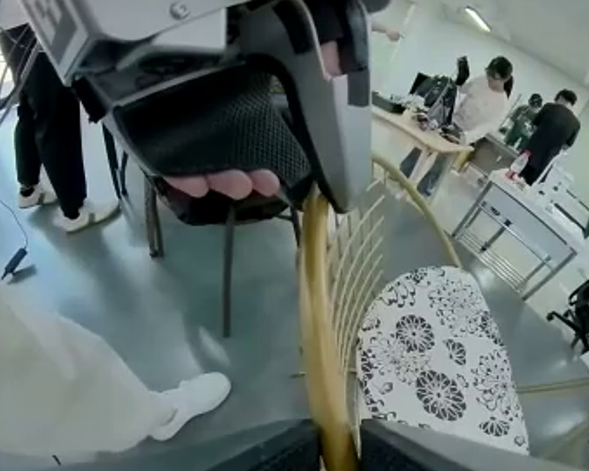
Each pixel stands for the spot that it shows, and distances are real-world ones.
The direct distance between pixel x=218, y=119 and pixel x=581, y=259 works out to 465.1 centimetres.
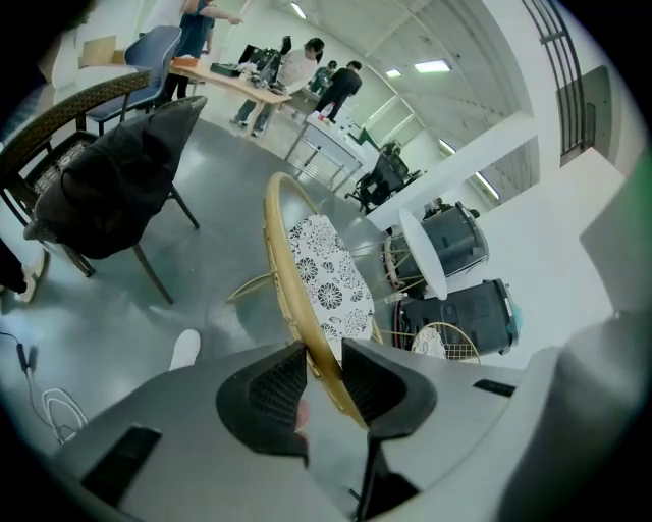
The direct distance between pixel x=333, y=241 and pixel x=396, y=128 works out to 698.5 centimetres.
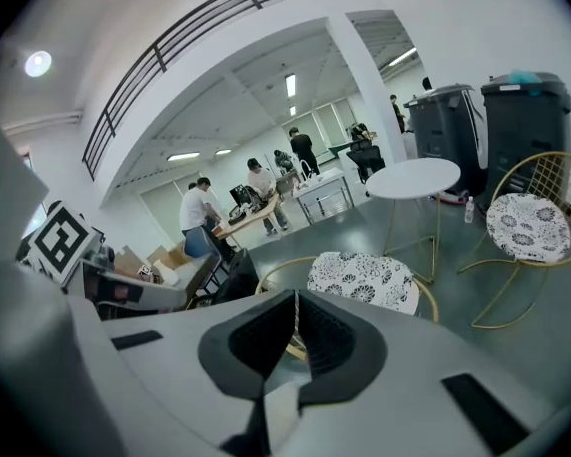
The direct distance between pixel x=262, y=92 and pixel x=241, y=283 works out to 407.4 centimetres.
